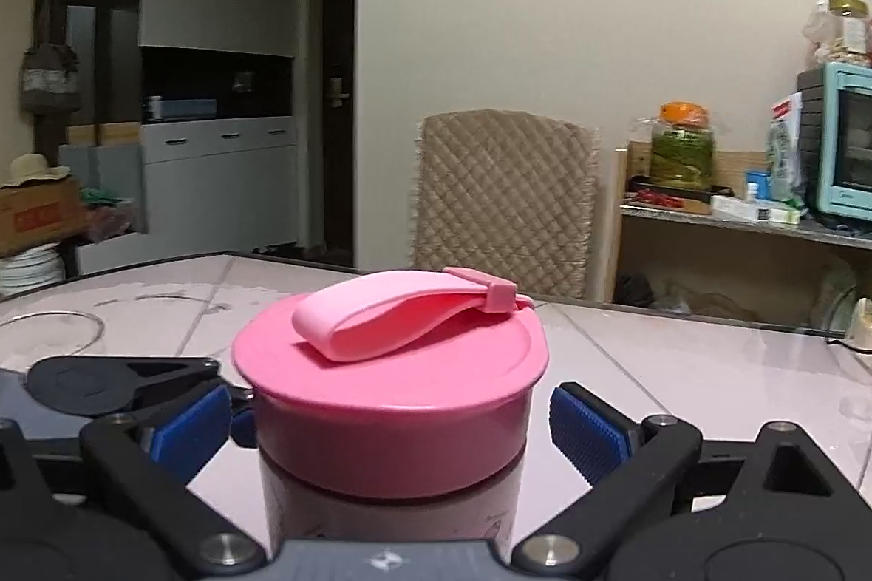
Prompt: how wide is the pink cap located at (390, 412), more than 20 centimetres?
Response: No.

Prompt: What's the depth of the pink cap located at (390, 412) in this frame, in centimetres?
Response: Somewhere near 11.7 centimetres.

